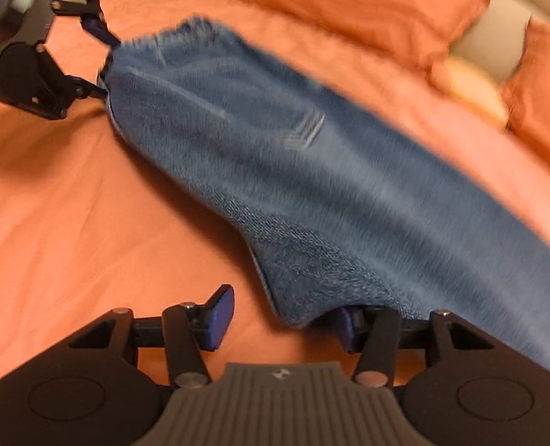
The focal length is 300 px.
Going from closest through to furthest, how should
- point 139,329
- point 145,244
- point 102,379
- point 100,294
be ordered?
point 102,379 < point 139,329 < point 100,294 < point 145,244

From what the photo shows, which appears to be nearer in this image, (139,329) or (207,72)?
(139,329)

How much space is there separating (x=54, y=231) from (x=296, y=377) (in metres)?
0.182

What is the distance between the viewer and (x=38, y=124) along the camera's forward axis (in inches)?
8.71

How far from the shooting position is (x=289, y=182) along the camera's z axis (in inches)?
6.42

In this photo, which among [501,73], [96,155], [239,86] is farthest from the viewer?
[501,73]

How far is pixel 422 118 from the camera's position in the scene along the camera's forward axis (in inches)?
15.39

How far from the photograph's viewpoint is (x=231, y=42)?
0.285 meters

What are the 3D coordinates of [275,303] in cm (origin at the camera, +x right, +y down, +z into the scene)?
(0.0, 3.6, 13.3)

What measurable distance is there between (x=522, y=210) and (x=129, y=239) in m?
0.441

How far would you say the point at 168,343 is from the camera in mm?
71

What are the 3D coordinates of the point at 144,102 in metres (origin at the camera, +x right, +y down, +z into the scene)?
(-0.091, -0.083, 0.186)

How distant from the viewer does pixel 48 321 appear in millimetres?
123

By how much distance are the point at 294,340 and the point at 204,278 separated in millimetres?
59

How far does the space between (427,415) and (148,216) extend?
0.184 m

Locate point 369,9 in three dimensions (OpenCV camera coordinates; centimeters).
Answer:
(22.2, -51.2, 56.9)

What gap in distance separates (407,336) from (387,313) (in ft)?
0.033

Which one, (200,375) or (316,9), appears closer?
(200,375)

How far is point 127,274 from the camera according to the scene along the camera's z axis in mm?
155

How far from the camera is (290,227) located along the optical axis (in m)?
0.143

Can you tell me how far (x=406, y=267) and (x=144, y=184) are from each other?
183 millimetres

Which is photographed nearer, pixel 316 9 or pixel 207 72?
pixel 207 72

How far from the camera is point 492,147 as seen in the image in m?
0.422
